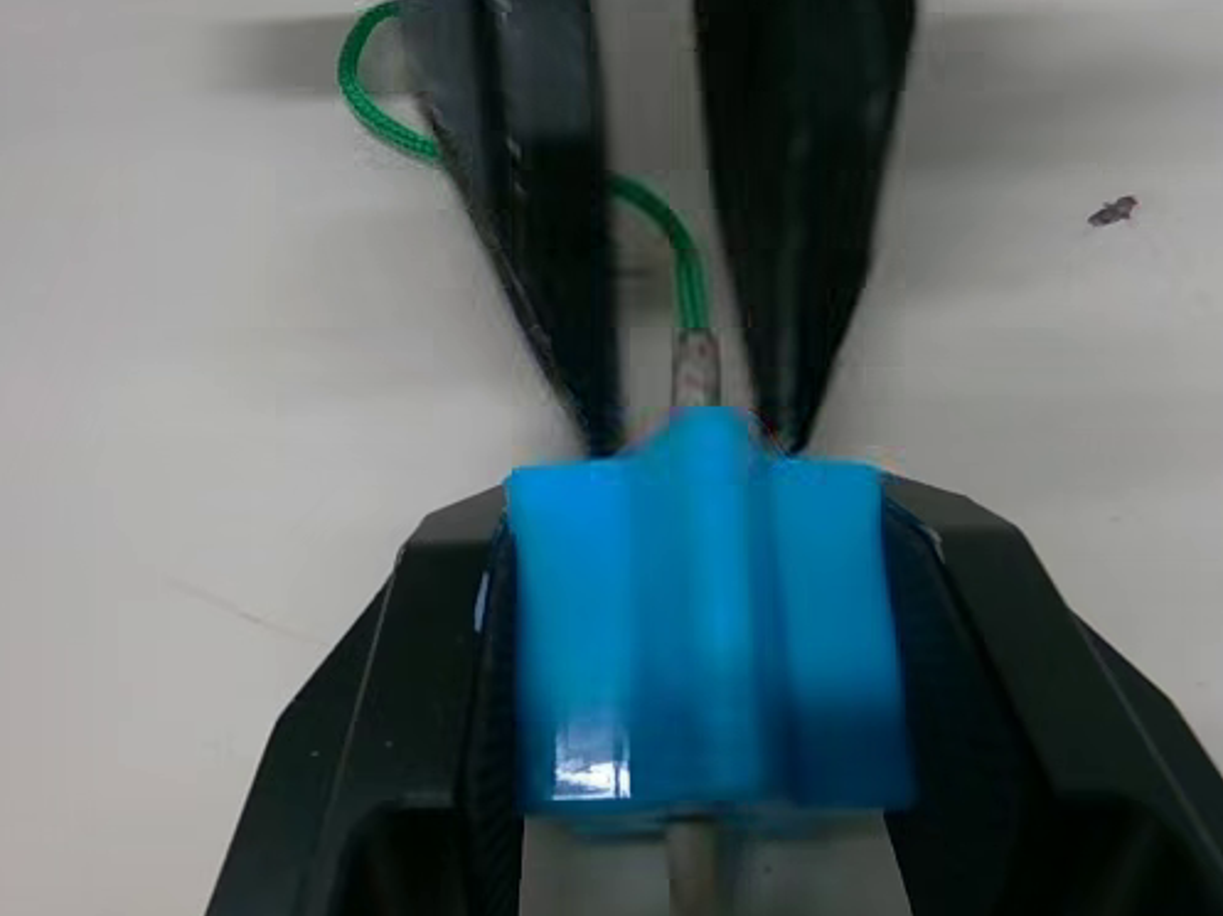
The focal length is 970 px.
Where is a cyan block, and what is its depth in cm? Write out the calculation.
Pixel: (700, 631)
Edges: (522, 629), (893, 602)
Size in pixels = √((893 − 522)² + (629 − 602)²) = 372 px
True size ≈ 2.9 cm
Distance from the camera = focal length × true size ÷ size in pixels = 970 × 2.9 ÷ 372 = 7.6 cm
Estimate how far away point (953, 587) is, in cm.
6.9
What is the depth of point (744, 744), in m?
0.07
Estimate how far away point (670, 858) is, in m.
0.08
